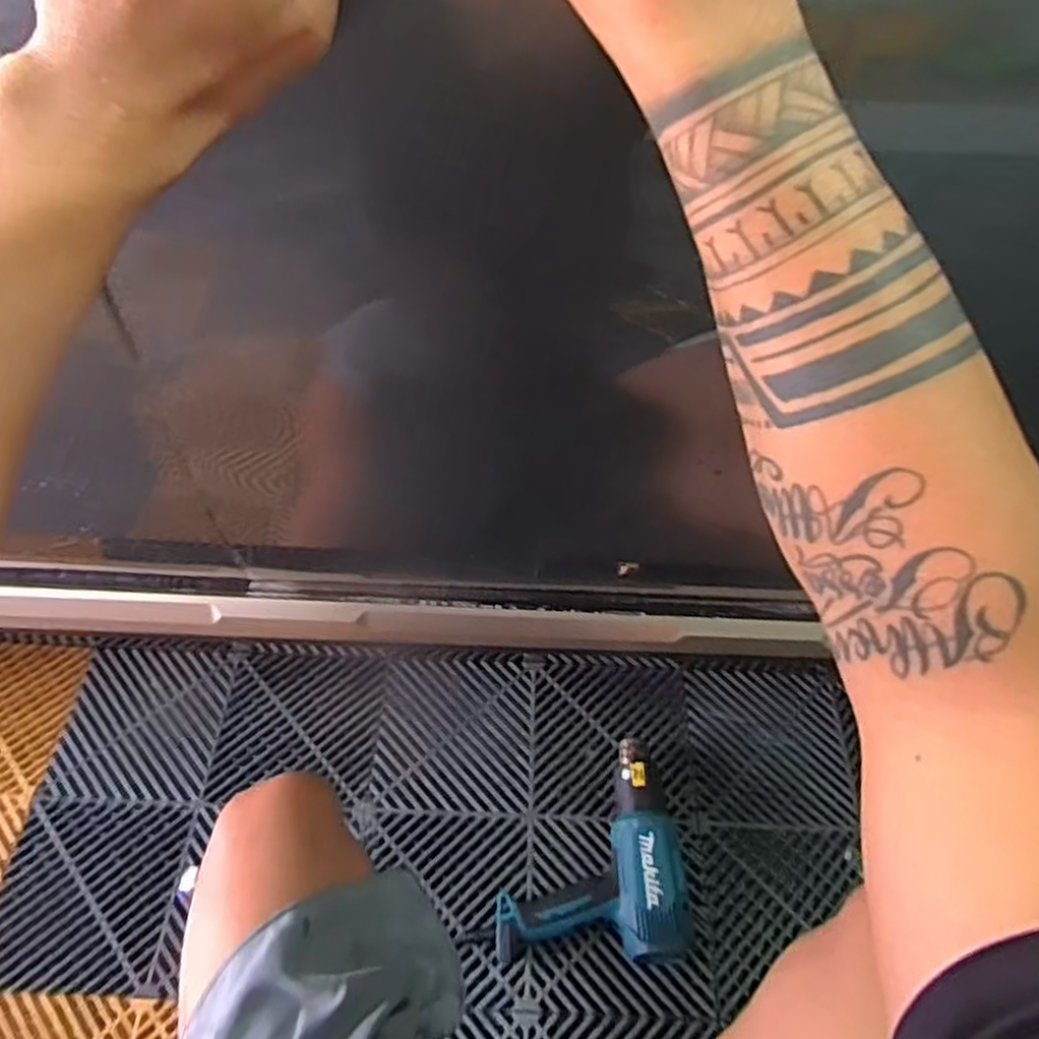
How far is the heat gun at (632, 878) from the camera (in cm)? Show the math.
Opposite edges: (629, 738), (631, 961)
True size ≈ 25.4 cm
Apparent size = √((631 − 629)² + (961 − 738)²) = 223 px
Focal length ≈ 770 px
Depth = focal length × true size ÷ apparent size = 770 × 25.4 ÷ 223 = 87.7 cm
